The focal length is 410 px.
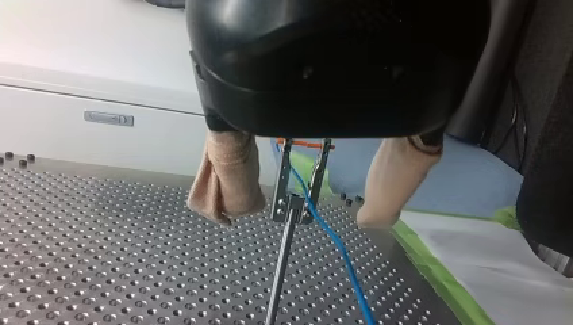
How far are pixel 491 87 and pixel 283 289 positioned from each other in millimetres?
1016

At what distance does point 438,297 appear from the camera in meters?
0.45

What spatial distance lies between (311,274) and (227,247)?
0.10 meters

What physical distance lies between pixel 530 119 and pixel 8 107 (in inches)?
51.00

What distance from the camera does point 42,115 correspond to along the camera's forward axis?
996 millimetres

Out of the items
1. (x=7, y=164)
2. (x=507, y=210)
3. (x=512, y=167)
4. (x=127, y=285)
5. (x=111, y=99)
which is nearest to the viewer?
(x=127, y=285)

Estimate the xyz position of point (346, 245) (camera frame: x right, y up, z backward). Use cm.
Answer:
(7.2, -9.1, -52.9)

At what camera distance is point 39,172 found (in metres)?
0.56

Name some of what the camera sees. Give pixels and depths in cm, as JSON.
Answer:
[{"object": "post", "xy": [279, 270], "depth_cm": 30.4}]

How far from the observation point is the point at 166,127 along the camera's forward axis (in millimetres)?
1063

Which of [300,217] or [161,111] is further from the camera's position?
[161,111]

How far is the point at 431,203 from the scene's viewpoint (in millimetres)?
802

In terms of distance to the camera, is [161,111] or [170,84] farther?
[170,84]

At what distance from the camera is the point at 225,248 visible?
1.516 feet

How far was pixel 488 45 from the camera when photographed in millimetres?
1129

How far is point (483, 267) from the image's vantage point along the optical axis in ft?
1.87

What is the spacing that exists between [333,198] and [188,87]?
739 mm

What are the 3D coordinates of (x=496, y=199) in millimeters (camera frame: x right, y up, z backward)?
(443, -53, -889)
